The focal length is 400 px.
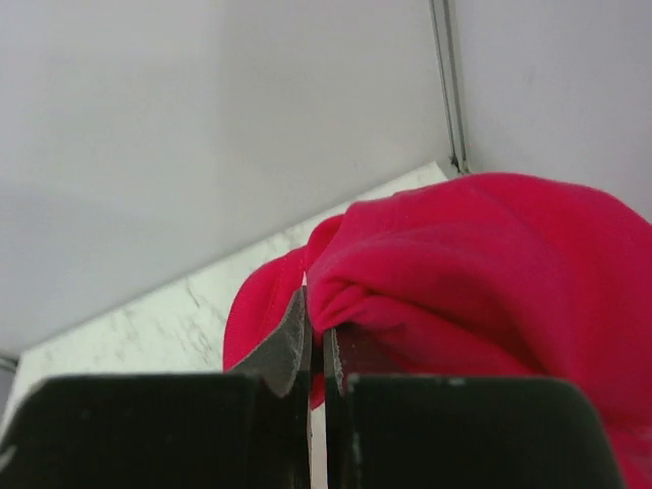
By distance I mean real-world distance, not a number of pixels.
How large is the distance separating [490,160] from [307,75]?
0.36m

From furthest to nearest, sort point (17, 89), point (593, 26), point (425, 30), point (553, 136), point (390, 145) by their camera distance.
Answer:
1. point (390, 145)
2. point (425, 30)
3. point (17, 89)
4. point (553, 136)
5. point (593, 26)

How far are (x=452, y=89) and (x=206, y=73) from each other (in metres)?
0.43

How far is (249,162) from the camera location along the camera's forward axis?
752mm

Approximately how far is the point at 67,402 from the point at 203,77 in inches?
26.40

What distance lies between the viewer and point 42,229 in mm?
745

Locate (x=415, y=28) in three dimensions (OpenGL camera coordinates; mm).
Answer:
(149, 355, -645)

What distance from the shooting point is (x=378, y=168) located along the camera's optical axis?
0.84m

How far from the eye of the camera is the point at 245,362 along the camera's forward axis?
85 mm

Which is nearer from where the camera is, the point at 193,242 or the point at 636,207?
the point at 636,207

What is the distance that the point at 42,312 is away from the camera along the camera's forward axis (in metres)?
0.90

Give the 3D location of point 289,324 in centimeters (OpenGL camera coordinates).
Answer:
(-0.9, -2.2, -11.0)

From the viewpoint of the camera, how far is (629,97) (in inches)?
14.23

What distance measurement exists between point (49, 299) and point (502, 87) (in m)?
0.98

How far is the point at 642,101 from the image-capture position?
1.147ft

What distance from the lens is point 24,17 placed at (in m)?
0.51

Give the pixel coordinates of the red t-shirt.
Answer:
(479,276)

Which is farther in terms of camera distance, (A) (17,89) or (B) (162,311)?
(B) (162,311)
